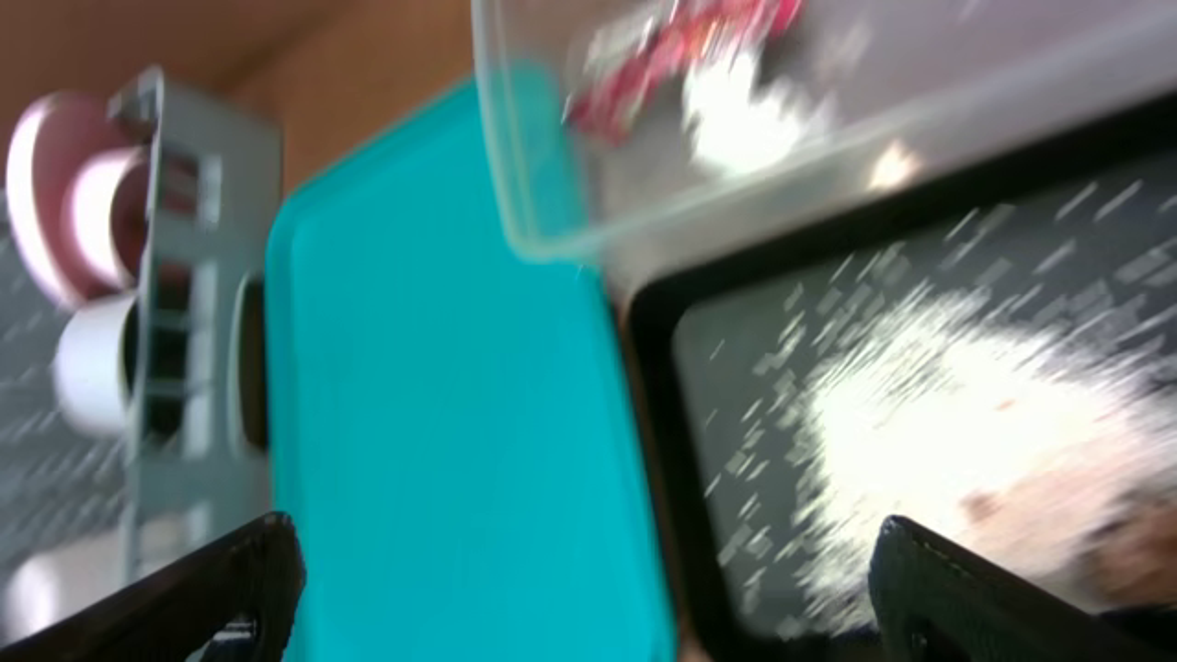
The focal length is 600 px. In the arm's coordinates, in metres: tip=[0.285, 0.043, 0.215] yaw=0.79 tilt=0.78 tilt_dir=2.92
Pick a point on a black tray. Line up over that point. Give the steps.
Black tray: at (1122, 148)
Going straight down, the gripper lands at: (798, 487)
Gap right in the image ≈ 0.135 m
Gap up in the image ≈ 0.135 m
Image right, in the arm's axes = (cos(yaw), sin(yaw)) = (cos(0.79), sin(0.79)) = (0.704, 0.710)
Image up, in the arm's axes = (-sin(yaw), cos(yaw)) = (-0.710, 0.704)
Move = gap right × image right + gap up × image up = 0.135 × (0.704, 0.710) + 0.135 × (-0.710, 0.704) = (-0.001, 0.191) m
New position = tip + move = (0.285, 0.043) + (-0.001, 0.191) = (0.284, 0.234) m
Distance to move = √((-0.001)² + 0.191²) = 0.191 m
Lined up already (within 0.02 m)? 0.191 ≥ 0.02, so no
